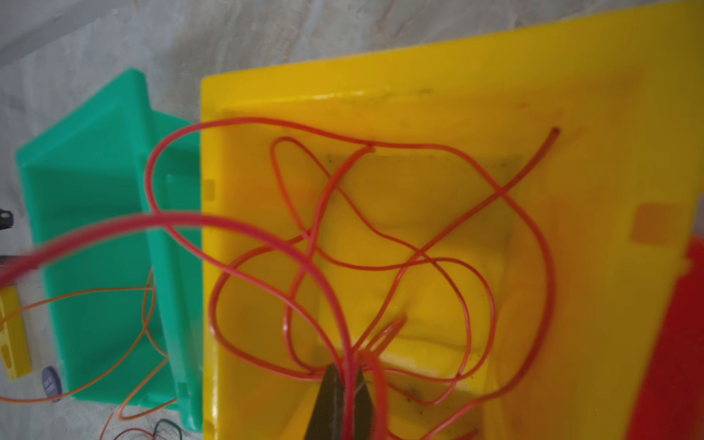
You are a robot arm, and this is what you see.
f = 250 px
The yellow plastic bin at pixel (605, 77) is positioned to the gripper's right.
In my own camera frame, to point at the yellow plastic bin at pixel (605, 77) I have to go up.
